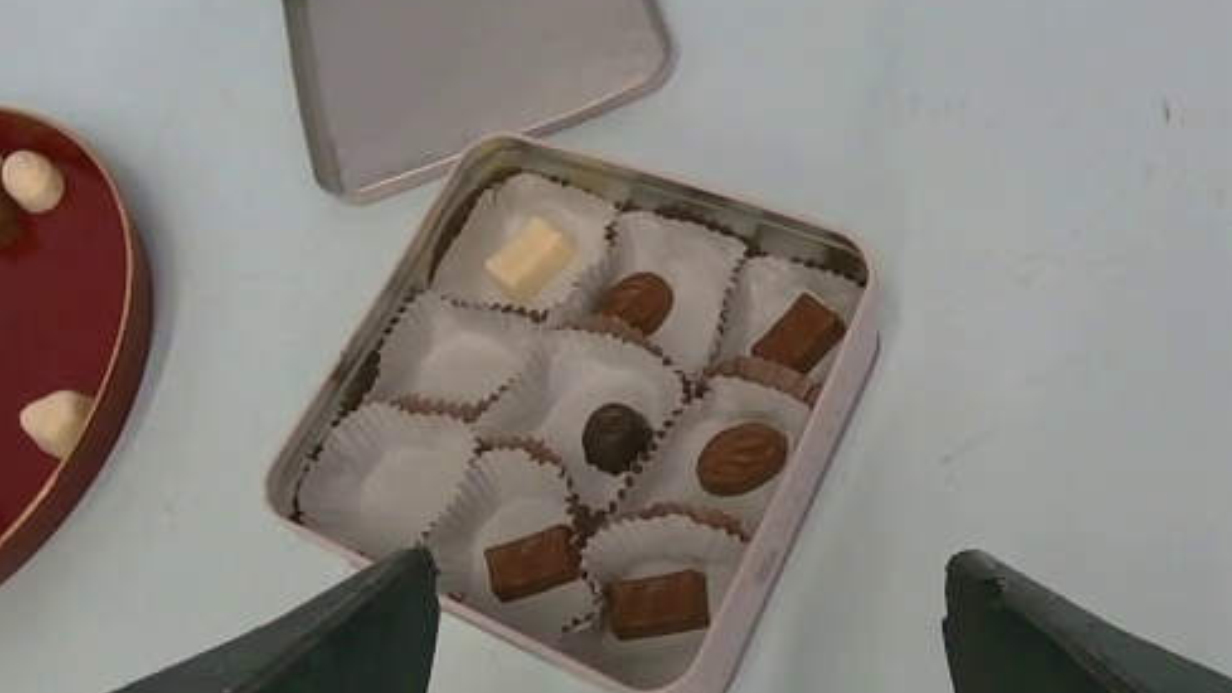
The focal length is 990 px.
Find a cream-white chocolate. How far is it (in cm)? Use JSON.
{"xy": [31, 180], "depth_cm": 50.1}
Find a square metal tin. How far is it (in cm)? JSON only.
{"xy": [477, 8], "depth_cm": 50.7}
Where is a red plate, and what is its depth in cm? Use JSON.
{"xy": [31, 318], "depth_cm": 48.1}
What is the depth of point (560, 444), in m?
0.397
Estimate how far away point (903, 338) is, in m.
0.396
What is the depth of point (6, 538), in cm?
41.2
